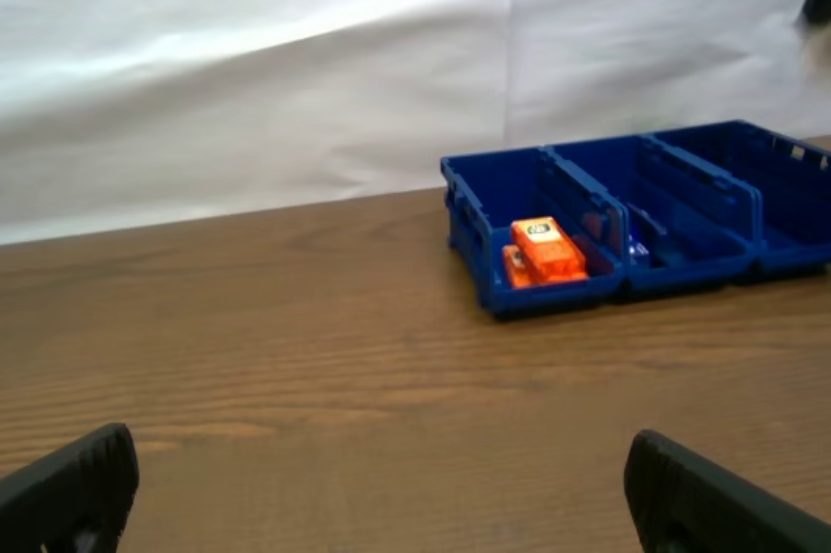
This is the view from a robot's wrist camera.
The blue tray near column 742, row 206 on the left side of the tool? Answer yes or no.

No

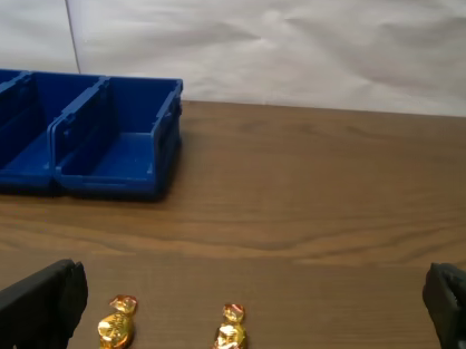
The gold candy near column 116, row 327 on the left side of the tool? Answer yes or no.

Yes

